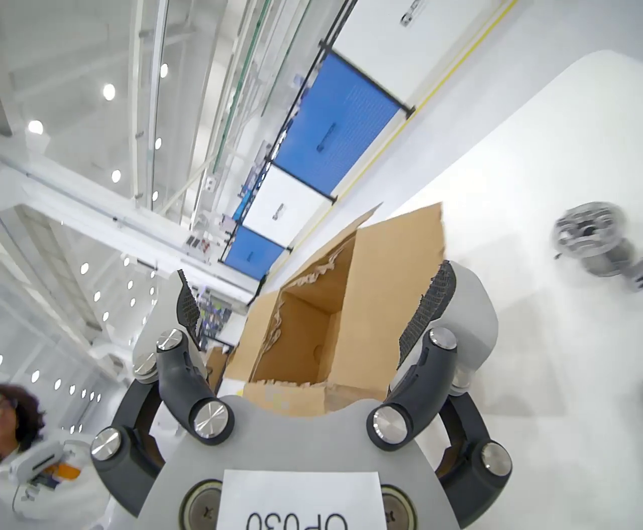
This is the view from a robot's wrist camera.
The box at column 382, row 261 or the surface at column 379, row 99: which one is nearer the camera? box at column 382, row 261
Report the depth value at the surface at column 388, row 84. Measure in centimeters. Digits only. 235.5
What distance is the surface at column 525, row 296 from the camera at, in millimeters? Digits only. 265
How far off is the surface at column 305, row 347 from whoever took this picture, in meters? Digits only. 0.572
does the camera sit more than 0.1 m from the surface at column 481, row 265 yes
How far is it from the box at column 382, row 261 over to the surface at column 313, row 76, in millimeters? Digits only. 2915
